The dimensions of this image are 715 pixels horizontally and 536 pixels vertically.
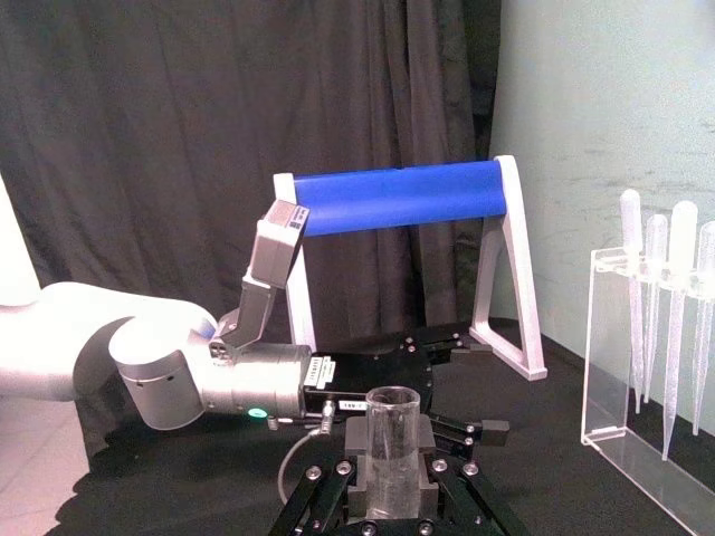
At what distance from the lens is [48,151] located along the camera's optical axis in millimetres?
1161

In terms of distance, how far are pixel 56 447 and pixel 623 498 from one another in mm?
1777

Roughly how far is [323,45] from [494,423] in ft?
3.358

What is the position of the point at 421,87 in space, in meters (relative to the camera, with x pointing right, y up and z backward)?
(0.112, 0.351, -0.819)

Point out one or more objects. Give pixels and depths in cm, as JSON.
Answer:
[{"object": "tube", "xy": [391, 430], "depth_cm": 14.2}]

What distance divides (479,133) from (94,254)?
108.4 centimetres

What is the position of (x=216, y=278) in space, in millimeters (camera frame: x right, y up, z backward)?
(-398, -9, -1202)

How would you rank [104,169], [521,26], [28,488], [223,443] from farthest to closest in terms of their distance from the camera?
[28,488] > [104,169] > [521,26] > [223,443]

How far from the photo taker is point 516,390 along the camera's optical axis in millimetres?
529

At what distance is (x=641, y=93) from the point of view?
76.3 centimetres

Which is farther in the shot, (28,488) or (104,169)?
(28,488)

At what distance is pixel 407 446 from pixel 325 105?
106.4 cm

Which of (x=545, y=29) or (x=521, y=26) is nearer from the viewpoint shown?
(x=545, y=29)

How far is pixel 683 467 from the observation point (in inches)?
14.79

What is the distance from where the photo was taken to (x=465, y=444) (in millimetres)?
290

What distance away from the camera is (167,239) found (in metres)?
1.188

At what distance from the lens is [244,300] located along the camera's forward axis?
11.29 inches

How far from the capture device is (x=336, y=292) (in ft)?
3.603
